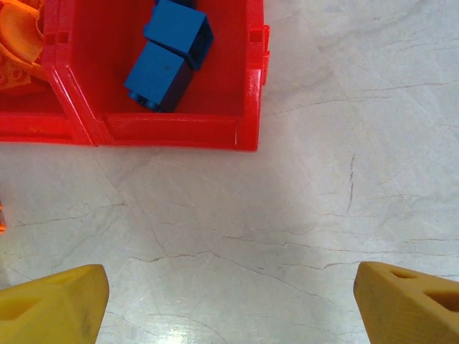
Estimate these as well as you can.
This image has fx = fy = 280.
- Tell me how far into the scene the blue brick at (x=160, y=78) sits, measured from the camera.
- about 20.2 cm
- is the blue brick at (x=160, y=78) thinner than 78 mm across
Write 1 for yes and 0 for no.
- 1
